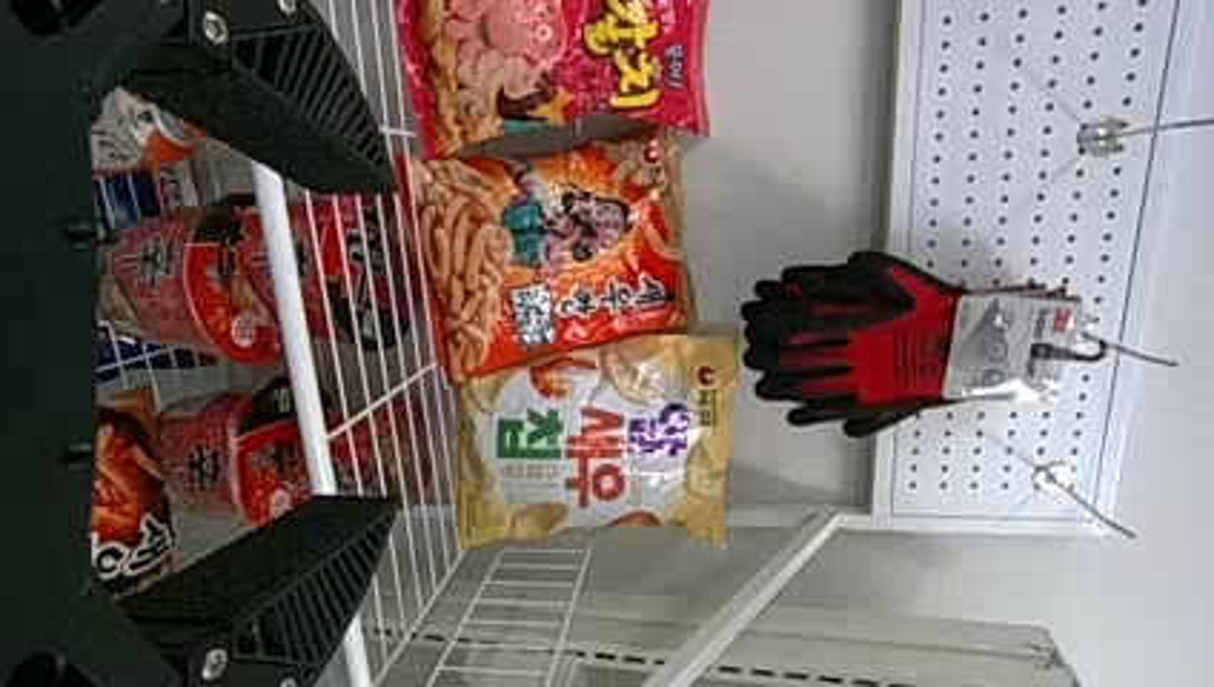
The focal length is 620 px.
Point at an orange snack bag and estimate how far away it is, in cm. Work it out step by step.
Pixel: (551, 230)
Endpoints: (428, 274), (680, 238)
Size in pixels = √((680 − 428)² + (274 − 238)²) = 255 px
True size ≈ 19.8 cm
Depth = focal length × true size / size in pixels = 620 × 19.8 / 255 = 48.1 cm
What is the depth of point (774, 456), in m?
0.574
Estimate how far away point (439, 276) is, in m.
0.450
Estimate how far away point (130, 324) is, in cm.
48.3
